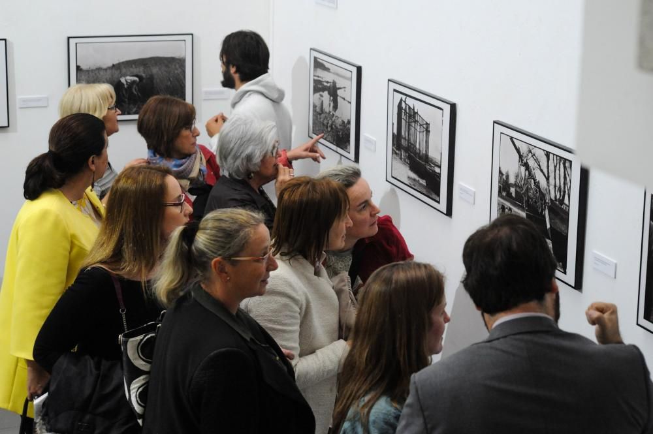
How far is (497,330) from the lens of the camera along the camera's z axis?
2391mm

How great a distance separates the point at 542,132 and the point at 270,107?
324 centimetres

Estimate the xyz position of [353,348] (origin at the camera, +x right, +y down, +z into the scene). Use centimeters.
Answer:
(10, 49, 310)

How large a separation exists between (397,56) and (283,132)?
1553 mm

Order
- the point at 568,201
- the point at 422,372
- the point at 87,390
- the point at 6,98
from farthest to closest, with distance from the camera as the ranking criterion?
the point at 6,98 > the point at 568,201 > the point at 87,390 > the point at 422,372

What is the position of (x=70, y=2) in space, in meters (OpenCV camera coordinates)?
(-2.72, -2.28, 8.84)

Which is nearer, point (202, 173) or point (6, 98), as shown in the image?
point (202, 173)

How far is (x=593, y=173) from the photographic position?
4367 millimetres

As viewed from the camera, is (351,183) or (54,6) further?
(54,6)

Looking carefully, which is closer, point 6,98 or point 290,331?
point 290,331

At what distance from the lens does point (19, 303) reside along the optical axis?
4.14 meters

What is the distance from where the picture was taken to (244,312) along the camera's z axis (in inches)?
128

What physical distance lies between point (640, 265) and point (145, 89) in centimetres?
649

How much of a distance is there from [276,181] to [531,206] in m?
1.74

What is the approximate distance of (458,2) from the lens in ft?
18.3

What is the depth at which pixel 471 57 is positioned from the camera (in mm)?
5477

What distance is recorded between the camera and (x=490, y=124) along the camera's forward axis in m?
5.33

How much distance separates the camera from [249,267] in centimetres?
310

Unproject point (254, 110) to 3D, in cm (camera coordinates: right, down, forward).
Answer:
(-63, -94, 736)

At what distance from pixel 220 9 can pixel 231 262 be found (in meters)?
6.82

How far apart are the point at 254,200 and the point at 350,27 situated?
8.53 feet

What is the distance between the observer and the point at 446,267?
6.03 metres

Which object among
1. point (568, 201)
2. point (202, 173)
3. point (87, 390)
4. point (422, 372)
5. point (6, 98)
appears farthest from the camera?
point (6, 98)
